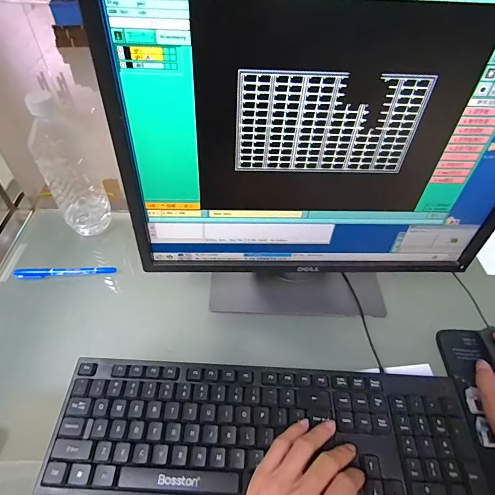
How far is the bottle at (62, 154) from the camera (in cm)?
49.5
